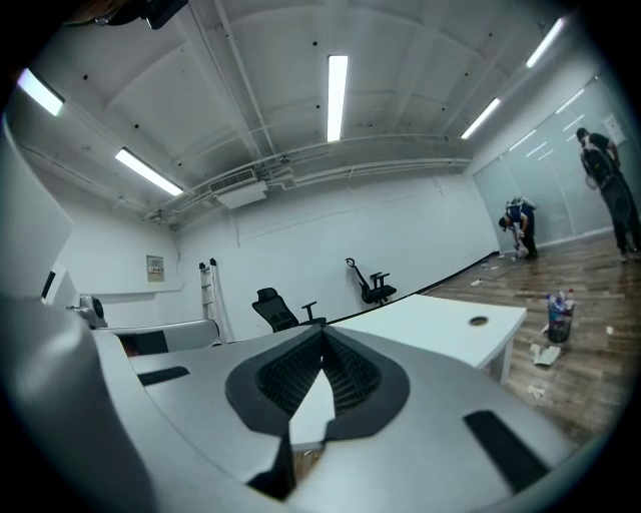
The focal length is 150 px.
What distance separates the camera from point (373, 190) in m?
3.104

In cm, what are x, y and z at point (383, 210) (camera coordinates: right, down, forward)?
(128.6, -90.8, 302.5)

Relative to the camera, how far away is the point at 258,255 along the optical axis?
114.25 inches

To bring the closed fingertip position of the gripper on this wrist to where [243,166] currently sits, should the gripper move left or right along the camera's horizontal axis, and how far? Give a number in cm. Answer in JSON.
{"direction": "left", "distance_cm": 122.1}

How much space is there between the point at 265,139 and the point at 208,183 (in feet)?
4.171

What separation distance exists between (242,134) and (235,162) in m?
0.835

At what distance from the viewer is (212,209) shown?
2965 mm

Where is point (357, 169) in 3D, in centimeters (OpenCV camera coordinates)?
(66.8, -161.7, 266.8)

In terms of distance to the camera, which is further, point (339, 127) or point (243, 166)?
point (243, 166)

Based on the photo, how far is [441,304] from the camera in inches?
20.80

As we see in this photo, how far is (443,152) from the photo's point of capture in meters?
3.017

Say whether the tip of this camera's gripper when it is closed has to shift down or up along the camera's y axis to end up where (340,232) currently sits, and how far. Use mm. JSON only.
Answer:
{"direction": "up", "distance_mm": 463}

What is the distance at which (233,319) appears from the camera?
2.718m

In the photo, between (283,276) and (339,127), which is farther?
(283,276)

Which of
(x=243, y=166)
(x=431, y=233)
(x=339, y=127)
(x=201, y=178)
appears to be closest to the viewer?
(x=339, y=127)

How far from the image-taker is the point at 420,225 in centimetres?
296.8

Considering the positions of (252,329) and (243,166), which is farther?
(252,329)

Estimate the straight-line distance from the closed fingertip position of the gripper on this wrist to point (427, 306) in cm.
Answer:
68.2

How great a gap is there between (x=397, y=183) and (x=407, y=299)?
328.3 centimetres

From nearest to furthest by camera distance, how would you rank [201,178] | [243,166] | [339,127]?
[339,127] → [243,166] → [201,178]

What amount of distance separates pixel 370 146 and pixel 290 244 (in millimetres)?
2767

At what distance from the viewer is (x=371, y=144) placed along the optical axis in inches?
107.52

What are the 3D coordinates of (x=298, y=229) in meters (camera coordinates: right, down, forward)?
(-0.465, -0.474, 2.974)

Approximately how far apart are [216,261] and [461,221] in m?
5.833

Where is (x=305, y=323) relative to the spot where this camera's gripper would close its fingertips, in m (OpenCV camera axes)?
(-0.211, 0.872, 1.804)

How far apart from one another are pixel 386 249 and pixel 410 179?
6.327ft

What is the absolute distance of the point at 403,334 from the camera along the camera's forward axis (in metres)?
0.428
